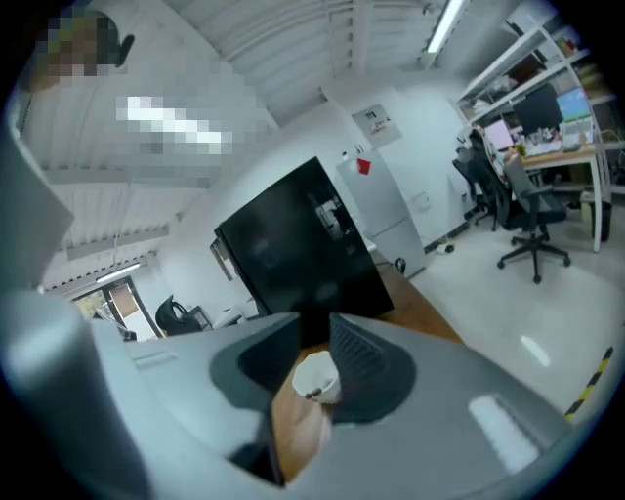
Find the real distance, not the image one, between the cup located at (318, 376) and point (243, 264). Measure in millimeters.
347 millimeters
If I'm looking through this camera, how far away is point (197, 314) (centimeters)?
298.7 centimeters
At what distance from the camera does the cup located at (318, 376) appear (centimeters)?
24.6 centimeters
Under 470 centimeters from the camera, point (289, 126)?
yes
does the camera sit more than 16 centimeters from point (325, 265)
yes
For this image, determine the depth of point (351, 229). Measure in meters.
0.350 meters
